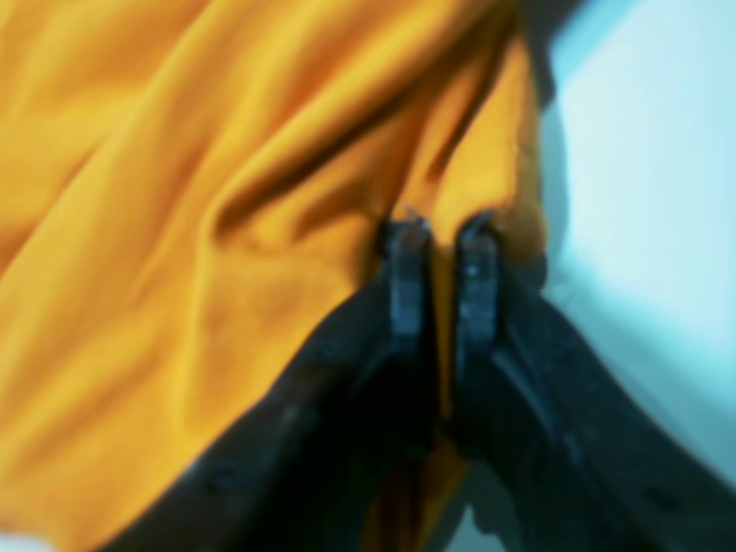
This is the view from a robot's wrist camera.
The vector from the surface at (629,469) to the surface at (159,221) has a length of 10.9 cm.
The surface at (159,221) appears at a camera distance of 12.8 cm.
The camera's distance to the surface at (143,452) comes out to 12.5 cm.
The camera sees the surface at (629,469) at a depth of 5.7 cm.
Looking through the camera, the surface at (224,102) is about 12.5 cm away.
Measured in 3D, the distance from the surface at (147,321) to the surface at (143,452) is 2.9 cm.
